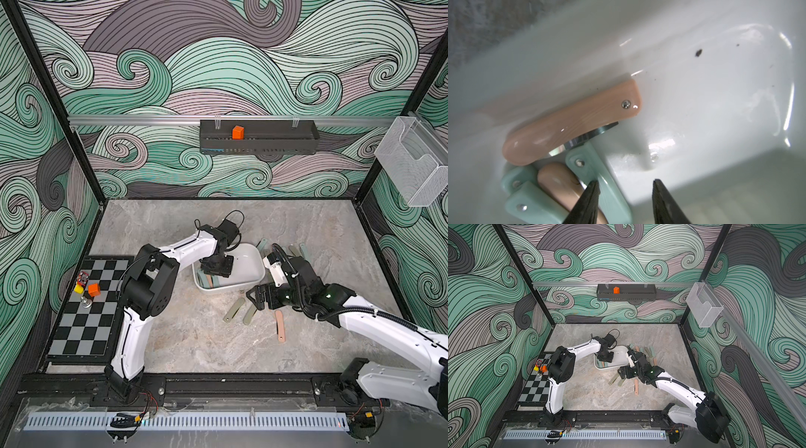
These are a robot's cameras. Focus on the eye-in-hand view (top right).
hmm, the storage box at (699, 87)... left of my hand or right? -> right
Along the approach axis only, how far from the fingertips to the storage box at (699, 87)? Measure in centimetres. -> 2.3 centimetres
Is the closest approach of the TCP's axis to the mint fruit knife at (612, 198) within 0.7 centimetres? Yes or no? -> no
